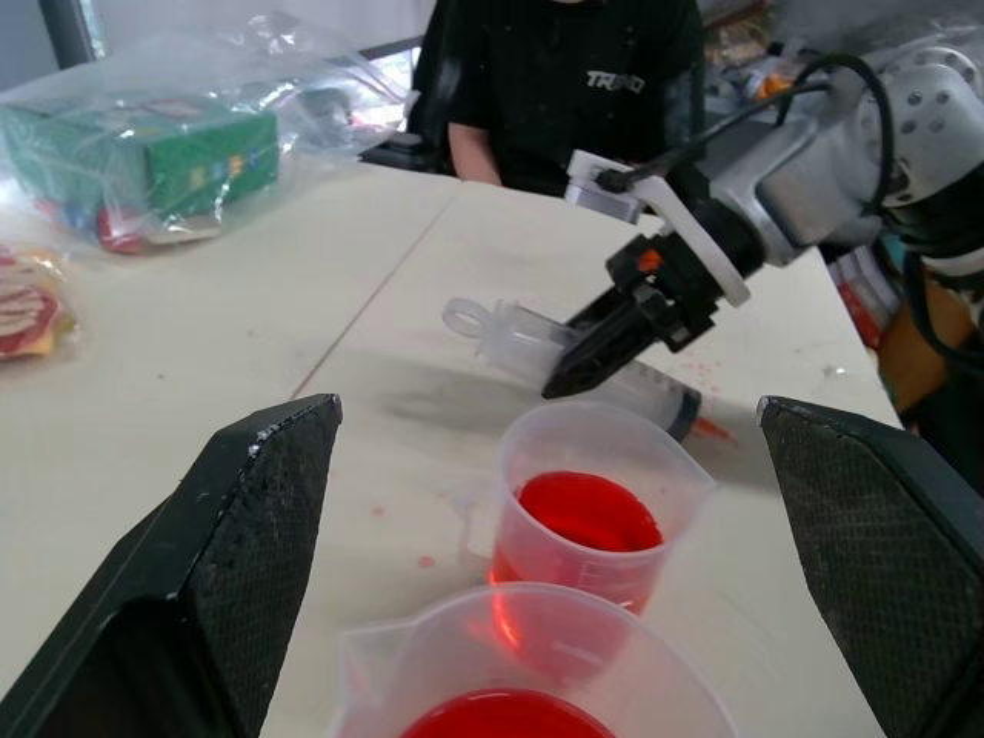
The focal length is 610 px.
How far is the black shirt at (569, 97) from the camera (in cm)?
101.6
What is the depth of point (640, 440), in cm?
25.6
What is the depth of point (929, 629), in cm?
6.3
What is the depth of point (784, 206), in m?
0.29
